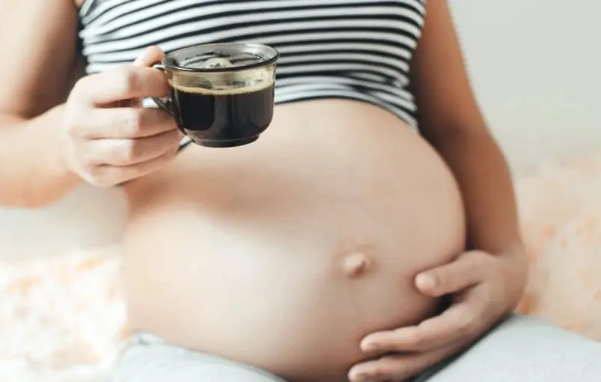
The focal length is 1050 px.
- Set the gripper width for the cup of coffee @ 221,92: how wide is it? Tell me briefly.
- The cup of coffee @ 221,92: about 8.0 centimetres.
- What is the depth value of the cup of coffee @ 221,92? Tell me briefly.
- About 81.1 centimetres.
